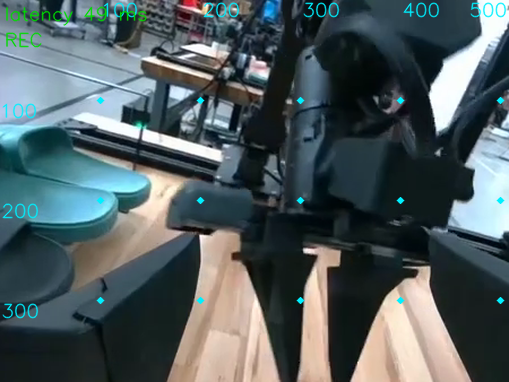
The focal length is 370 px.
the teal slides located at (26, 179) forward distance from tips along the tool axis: 29.5 cm.
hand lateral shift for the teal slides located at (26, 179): Left by 30.9 cm.
